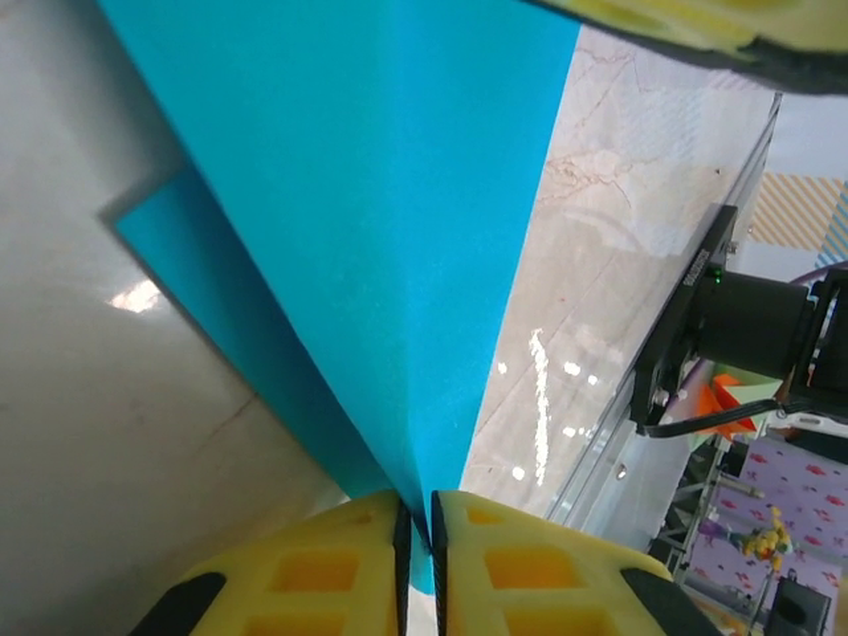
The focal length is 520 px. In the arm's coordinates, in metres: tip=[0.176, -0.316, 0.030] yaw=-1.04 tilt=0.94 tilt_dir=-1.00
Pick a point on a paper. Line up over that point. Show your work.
Paper: pixel (384, 199)
Where the gripper would land: (359, 483)
Gap right in the picture ≈ -0.004 m
Gap up in the picture ≈ 0.057 m
Picture right, in the arm's axes = (cos(yaw), sin(yaw)) = (cos(-1.04), sin(-1.04)) = (0.506, -0.862)
Picture up, in the arm's axes = (-sin(yaw), cos(yaw)) = (0.862, 0.506)
Move = gap right × picture right + gap up × picture up = -0.004 × (0.506, -0.862) + 0.057 × (0.862, 0.506) = (0.047, 0.032) m
Target = tip + move = (0.176, -0.316) + (0.047, 0.032) = (0.223, -0.284) m
Distance to move = √(0.047² + 0.032²) = 0.057 m
Lined up before the move (within 0.02 m)? 0.057 ≥ 0.02, so no
